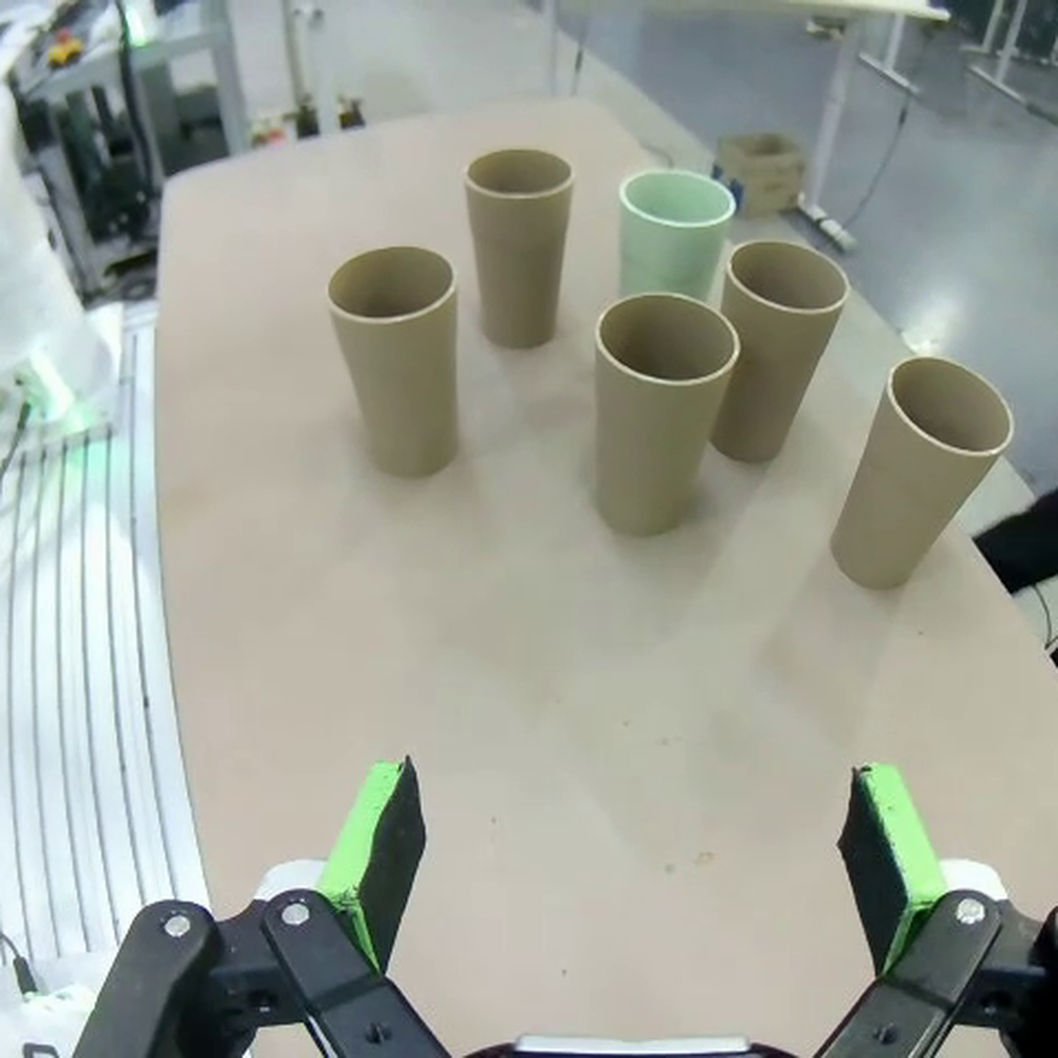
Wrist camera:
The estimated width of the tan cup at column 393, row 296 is 0.073m.
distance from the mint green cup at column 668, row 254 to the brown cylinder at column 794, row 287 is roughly 0.097m
